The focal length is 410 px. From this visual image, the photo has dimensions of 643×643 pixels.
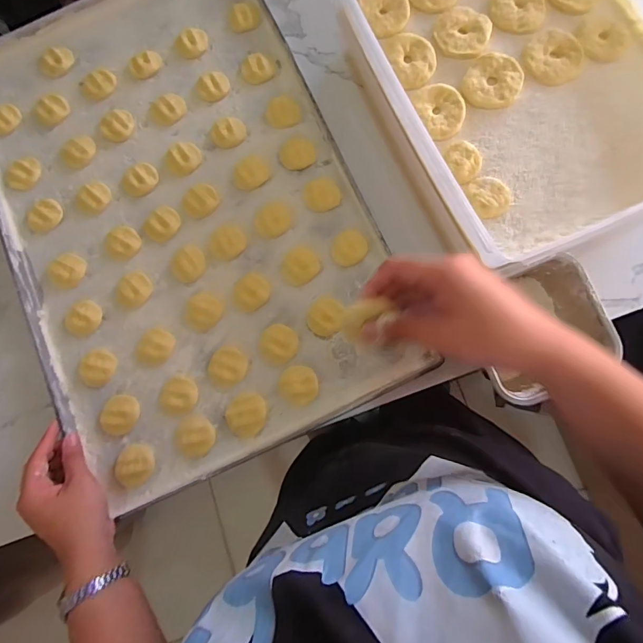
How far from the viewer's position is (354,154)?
504mm

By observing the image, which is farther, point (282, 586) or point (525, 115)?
point (525, 115)

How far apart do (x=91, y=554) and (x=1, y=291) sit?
1.063 feet

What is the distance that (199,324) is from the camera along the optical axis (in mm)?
483

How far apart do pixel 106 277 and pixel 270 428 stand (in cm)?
26.3

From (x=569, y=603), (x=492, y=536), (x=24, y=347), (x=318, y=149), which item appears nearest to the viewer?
(x=569, y=603)

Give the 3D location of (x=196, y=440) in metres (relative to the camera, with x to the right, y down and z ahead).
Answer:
(-0.133, 0.122, 0.470)

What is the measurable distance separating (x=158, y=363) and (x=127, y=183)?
0.729ft

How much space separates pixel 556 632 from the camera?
177mm

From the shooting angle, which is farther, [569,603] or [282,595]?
[282,595]

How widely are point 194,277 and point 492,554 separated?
39.6 cm

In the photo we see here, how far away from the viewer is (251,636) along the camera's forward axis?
228mm

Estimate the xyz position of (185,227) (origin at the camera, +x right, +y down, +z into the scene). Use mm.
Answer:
(-163, -118, 487)

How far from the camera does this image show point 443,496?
0.250 meters

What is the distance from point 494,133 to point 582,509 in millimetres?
366

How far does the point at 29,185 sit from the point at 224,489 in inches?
41.50

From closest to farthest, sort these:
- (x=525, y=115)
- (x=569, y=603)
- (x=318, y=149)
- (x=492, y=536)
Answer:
(x=569, y=603), (x=492, y=536), (x=525, y=115), (x=318, y=149)

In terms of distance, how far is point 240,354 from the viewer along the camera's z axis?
18.86 inches

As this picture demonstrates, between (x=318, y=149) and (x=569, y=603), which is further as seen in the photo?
(x=318, y=149)

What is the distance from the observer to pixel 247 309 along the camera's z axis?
473 millimetres

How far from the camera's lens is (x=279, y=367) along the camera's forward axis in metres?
0.471

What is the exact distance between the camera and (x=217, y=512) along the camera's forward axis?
1314 mm

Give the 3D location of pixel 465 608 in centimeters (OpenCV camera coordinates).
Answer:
(6.4, 12.3, 19.3)
